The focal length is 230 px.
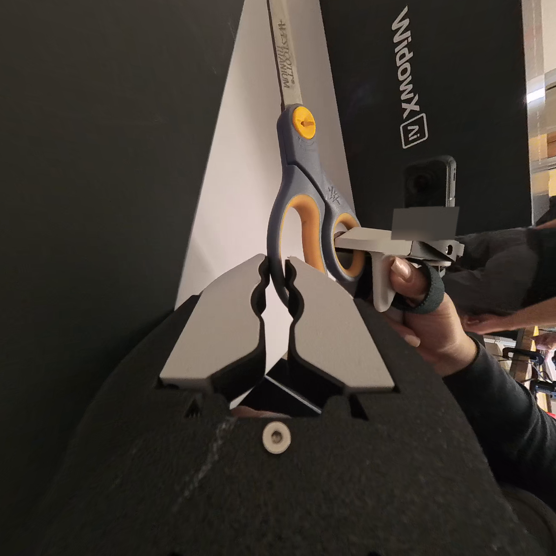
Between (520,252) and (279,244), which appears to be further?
(520,252)

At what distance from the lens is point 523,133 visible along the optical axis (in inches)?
12.06

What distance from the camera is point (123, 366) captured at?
0.066 m

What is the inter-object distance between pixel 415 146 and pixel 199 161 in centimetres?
44.5

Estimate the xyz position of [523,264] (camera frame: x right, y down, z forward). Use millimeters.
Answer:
(1067, -59, 1015)

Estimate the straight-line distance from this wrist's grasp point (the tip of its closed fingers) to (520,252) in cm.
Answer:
141.2

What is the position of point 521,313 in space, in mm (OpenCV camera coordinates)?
(825, 121, 789)

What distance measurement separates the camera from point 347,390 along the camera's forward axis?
6.2 centimetres

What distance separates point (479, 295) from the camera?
111.2 centimetres

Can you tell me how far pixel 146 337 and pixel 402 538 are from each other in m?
0.077

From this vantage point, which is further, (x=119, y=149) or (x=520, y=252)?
(x=520, y=252)

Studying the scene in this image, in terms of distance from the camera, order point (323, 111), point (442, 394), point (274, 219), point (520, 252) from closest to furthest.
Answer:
point (442, 394) < point (274, 219) < point (323, 111) < point (520, 252)

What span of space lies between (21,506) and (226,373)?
0.212ft

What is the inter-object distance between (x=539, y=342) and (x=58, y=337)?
5.905 feet

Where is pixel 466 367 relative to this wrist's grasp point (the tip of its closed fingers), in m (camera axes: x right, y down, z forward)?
(0.171, 0.092, 0.068)

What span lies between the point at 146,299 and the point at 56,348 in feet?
0.087

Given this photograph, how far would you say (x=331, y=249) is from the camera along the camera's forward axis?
0.154m

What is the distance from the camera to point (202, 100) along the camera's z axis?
0.097 meters

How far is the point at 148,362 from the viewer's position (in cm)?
6.8

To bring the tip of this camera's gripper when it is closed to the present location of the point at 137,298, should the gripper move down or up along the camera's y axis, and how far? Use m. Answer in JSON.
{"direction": "down", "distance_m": 0.018}

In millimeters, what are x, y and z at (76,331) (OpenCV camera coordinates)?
(-61, 16, 70)

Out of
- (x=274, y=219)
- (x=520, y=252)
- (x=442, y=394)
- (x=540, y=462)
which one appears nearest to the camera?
(x=442, y=394)

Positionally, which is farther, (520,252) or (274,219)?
(520,252)

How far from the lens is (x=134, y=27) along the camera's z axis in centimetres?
8.2

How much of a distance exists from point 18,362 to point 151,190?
0.063 metres

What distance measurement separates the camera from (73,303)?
0.070 meters

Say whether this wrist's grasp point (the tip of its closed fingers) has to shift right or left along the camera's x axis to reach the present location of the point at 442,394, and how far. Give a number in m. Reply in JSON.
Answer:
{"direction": "right", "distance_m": 0.045}
